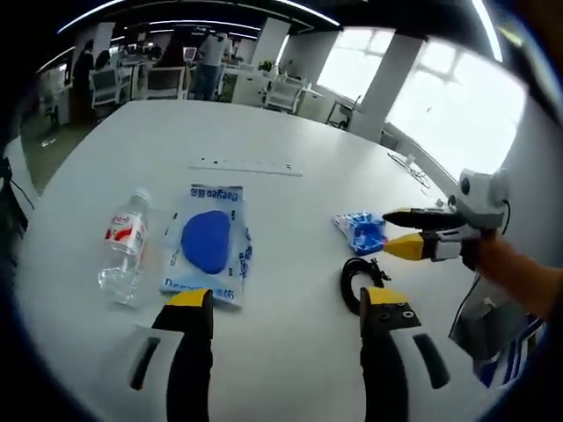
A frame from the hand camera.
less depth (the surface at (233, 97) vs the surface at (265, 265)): the surface at (265, 265)
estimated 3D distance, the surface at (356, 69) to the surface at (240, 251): 390.8 cm
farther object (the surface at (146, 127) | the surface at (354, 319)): the surface at (146, 127)
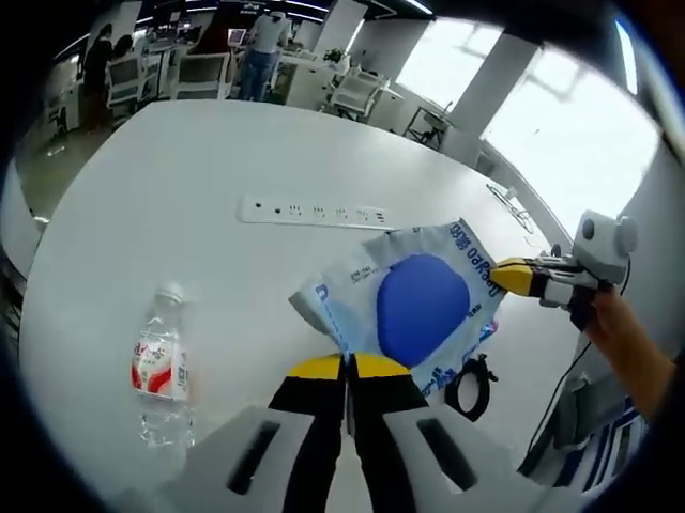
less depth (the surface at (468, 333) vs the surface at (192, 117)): the surface at (468, 333)
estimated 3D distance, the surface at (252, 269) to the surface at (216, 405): 17.1 cm
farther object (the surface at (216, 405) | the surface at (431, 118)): the surface at (431, 118)
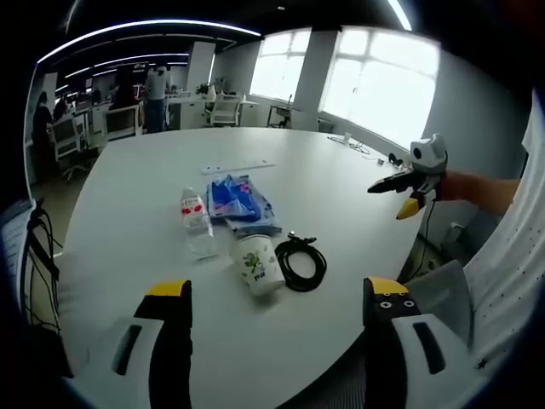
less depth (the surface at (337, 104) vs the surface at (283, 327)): the surface at (283, 327)
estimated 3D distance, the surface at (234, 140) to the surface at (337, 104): 239.2 cm
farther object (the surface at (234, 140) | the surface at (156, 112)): the surface at (156, 112)
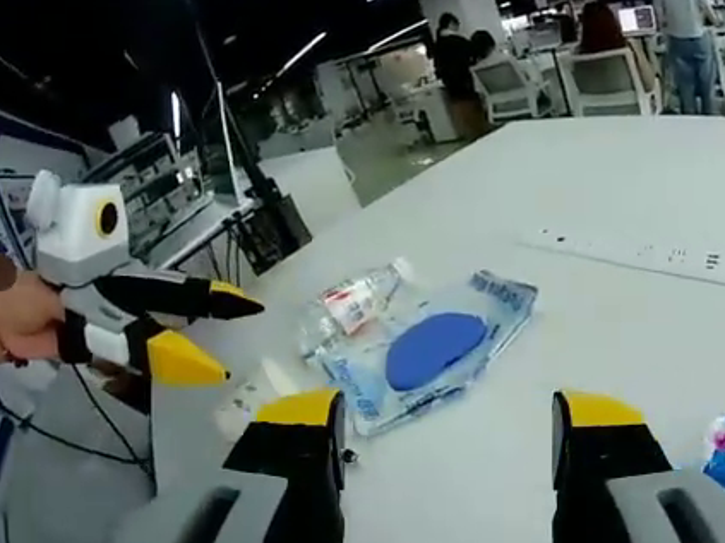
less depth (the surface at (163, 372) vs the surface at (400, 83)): the surface at (163, 372)
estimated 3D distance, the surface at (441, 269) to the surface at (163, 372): 37.8 cm
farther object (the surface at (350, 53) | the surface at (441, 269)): the surface at (350, 53)
